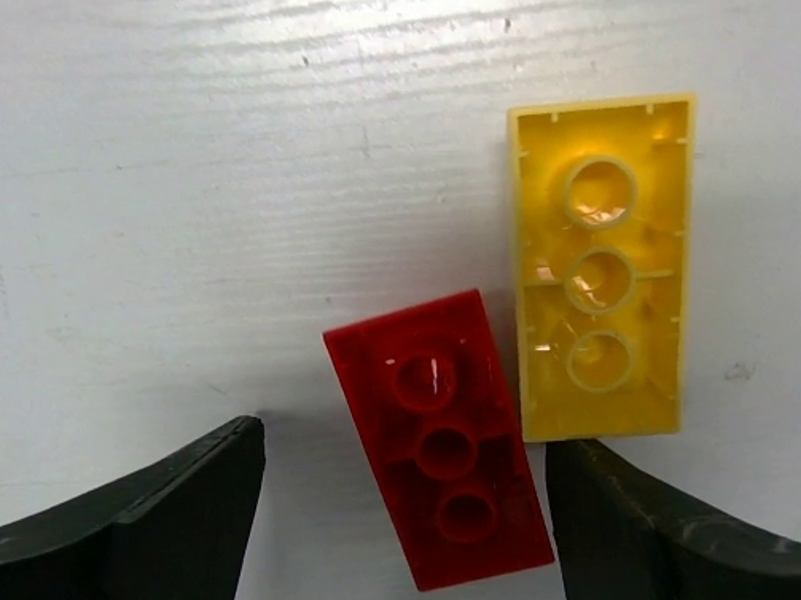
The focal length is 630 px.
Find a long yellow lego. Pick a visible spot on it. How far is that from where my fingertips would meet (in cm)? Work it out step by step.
Where the fingertips would meet: pixel (400, 433), depth ≈ 14.9 cm
Long yellow lego: pixel (602, 169), depth ≈ 11.1 cm
Forward = object depth - fingertip depth = 11.1 - 14.9 = -3.8 cm
Right of the fingertips ≈ 3.7 cm
Down from the fingertips ≈ -5.1 cm
Straight-line distance = √(forward² + right² + down²) = √((-3.8)² + 3.7² + (-5.1)²) = 7.4 cm
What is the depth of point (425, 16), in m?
0.12
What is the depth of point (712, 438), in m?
0.15
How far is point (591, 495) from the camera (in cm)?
10.5
